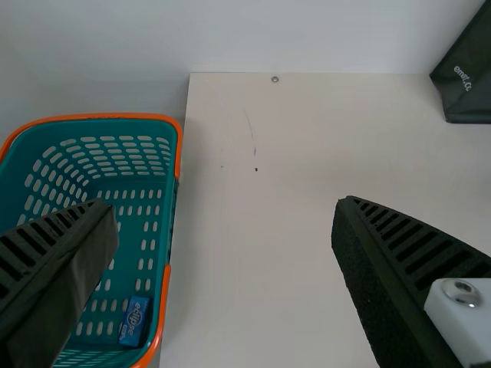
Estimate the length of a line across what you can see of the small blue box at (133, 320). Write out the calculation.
True size ~ 3.9 cm
Edges: (123, 318), (144, 324)
Size in the image = sqrt((144 - 123)**2 + (324 - 318)**2) = 22 px
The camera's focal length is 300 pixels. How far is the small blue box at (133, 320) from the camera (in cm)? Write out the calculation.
Depth = focal length * true size / size in the image = 300 * 3.9 / 22 = 53.2 cm
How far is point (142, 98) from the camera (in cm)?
66.9
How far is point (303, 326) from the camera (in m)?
0.392
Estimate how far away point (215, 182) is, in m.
0.492
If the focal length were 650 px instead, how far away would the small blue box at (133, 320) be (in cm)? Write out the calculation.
Depth = focal length * true size / size in the image = 650 * 3.9 / 22 = 115.2 cm
